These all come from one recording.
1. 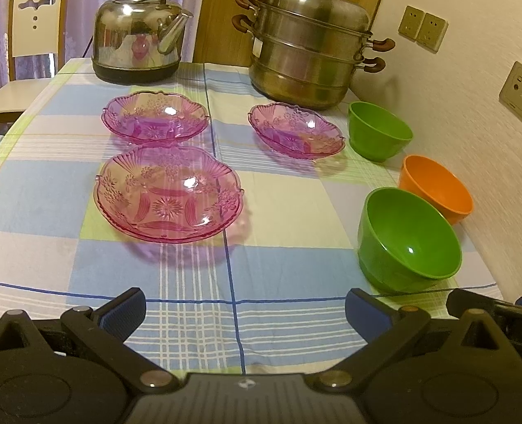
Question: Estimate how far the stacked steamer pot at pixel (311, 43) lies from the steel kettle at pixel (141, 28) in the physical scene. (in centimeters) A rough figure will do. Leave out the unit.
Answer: 36

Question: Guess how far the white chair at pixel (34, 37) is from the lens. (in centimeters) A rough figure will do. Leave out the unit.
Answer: 109

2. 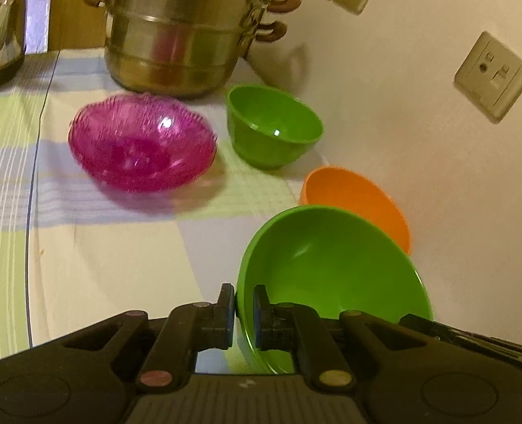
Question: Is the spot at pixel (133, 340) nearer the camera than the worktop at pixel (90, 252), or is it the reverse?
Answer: spot at pixel (133, 340)

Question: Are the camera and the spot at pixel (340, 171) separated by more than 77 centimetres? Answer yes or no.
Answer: No

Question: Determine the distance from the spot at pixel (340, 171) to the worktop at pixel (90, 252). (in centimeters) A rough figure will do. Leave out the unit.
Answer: 31

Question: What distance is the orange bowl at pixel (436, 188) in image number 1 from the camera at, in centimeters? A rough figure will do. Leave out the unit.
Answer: 50

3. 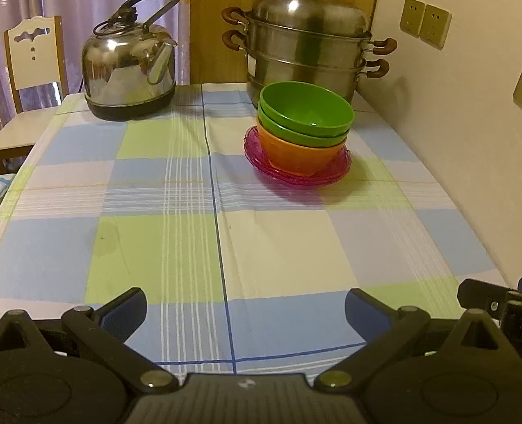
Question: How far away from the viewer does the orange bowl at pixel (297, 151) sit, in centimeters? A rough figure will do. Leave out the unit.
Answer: 43

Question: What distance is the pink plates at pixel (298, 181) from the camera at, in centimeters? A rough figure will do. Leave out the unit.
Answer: 45

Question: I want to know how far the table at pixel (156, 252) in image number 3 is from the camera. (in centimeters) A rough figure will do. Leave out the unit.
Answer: 39

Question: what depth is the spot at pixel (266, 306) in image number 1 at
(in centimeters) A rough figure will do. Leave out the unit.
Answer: 31

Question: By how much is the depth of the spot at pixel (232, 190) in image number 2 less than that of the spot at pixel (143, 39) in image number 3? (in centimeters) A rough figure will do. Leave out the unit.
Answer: 12

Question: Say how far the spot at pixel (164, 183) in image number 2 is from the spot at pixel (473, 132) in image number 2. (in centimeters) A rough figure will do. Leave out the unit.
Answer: 37

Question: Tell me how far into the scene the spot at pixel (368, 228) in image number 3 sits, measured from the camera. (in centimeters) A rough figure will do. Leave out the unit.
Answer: 45

